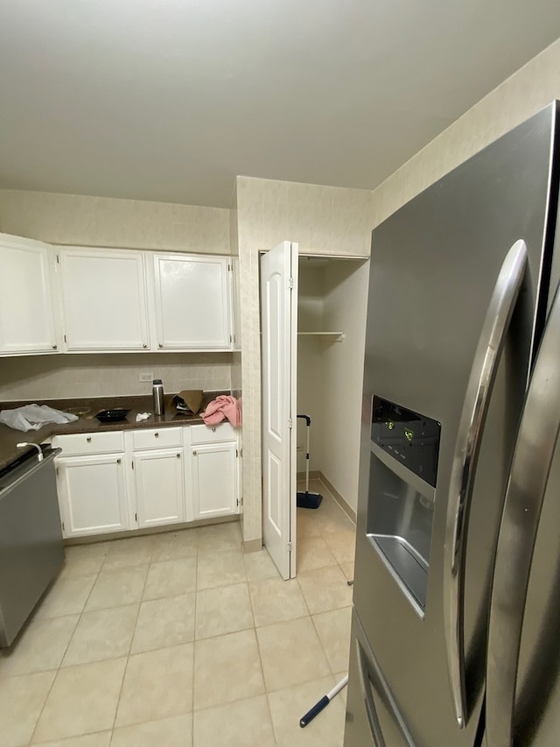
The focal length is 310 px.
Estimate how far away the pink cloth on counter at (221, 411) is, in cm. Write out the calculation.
Endpoints: (200, 415), (241, 415)
Real size ~ 30.7 cm
Apparent size = 241 - 200 = 41 px
Depth = focal length * real size / apparent size = 310 * 30.7 / 41 = 232.1 cm
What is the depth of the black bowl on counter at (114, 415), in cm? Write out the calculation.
Endpoints: (95, 417), (129, 413)
Real size ~ 25.2 cm
Apparent size = sqrt((129 - 95)**2 + (417 - 413)**2) = 34 px
Depth = focal length * real size / apparent size = 310 * 25.2 / 34 = 229.8 cm
